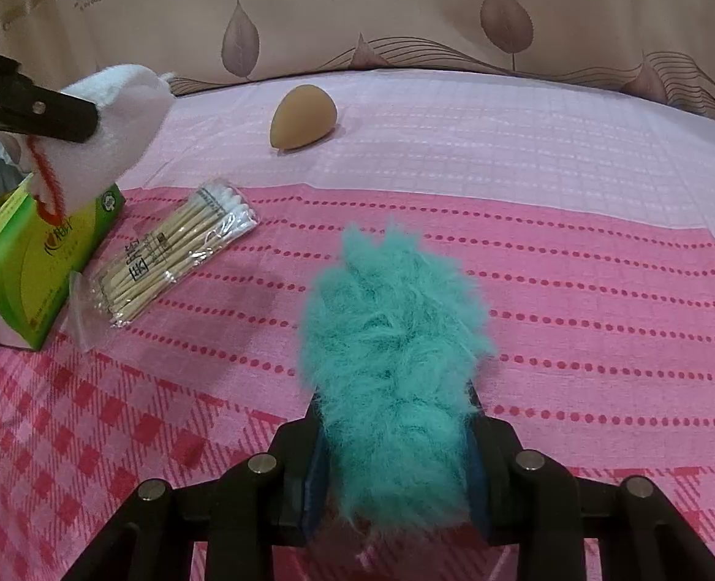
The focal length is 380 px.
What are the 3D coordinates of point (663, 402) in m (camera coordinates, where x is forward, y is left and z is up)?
(0.102, -0.112, -0.042)

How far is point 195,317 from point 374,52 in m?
0.307

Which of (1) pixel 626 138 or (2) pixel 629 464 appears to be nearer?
(2) pixel 629 464

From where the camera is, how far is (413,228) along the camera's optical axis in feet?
0.590

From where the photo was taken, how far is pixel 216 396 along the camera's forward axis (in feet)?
0.448

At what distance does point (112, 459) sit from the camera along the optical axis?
123mm

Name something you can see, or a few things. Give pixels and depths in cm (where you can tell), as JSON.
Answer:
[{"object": "pink cloth", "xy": [609, 259], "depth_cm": 14.9}, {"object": "teal fluff", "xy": [394, 345], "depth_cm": 10.9}, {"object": "tan sponge", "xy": [304, 116], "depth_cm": 23.7}, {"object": "green box", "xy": [36, 271]}]

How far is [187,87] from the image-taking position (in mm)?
398

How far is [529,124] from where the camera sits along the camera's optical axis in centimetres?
23.7

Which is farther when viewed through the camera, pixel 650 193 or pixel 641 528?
pixel 650 193

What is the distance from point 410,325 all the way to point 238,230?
0.386 feet

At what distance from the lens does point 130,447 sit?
0.126 meters

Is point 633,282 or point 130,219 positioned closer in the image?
point 633,282

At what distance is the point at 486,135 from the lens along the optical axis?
0.759ft

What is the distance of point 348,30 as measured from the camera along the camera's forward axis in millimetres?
311

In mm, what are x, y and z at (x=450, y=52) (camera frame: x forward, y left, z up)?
(305, -85, 231)

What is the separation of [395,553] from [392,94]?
31.9 centimetres

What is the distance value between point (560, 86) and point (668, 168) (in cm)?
14.2
